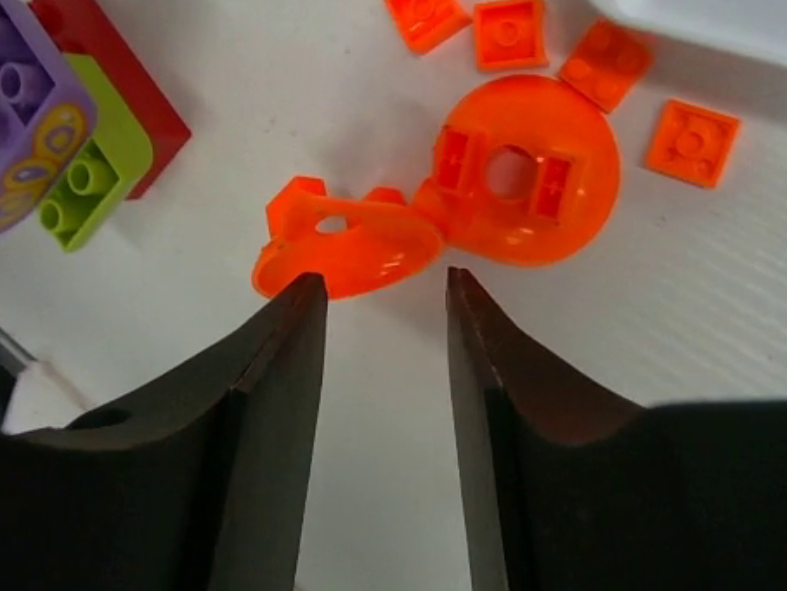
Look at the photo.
Dragging the lime green brick seen at (106, 167) to the left in the image: toward the centre or away from the centre?
away from the centre

If the arm reached for the image centre instead of the purple brick seen at (7, 118), which way would it be off from the purple brick seen at (7, 118), left or right?
right

